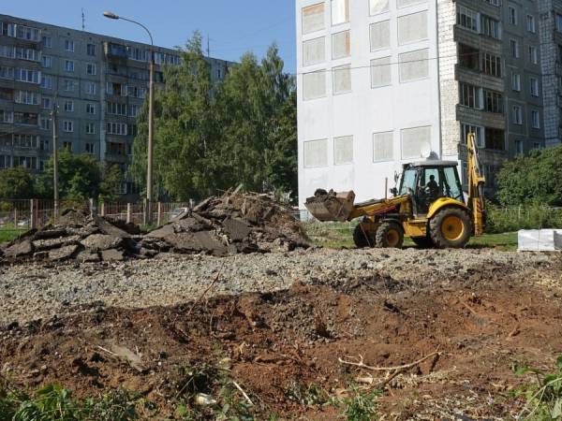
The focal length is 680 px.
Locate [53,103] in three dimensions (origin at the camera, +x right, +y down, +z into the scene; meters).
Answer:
(-23.06, -10.91, 70.81)

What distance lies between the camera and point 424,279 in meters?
11.7

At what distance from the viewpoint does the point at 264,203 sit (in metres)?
21.4

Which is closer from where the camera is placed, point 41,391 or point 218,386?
point 41,391

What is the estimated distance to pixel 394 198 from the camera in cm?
1884

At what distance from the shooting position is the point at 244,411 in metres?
5.28

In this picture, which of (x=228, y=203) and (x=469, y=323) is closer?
(x=469, y=323)

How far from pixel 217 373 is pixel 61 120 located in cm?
7050

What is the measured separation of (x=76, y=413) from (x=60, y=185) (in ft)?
196

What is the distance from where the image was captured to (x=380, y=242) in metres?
18.1

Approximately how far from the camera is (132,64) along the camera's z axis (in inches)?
3081

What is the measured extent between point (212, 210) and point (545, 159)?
2541 centimetres

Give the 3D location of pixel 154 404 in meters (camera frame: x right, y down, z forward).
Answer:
(-0.98, 1.51, 5.36)

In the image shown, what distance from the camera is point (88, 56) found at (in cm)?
7439

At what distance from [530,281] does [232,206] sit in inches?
425

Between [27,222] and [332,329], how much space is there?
2376cm

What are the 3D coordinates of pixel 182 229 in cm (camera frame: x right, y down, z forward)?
(-258, 50, 1804)

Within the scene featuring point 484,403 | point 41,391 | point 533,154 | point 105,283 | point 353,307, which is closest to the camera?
point 41,391

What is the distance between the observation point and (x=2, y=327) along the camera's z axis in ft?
24.3

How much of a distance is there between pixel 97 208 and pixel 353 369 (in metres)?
29.1

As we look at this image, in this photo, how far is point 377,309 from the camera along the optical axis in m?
8.59

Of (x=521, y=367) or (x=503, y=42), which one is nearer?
(x=521, y=367)

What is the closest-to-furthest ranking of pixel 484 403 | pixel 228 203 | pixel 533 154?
pixel 484 403, pixel 228 203, pixel 533 154
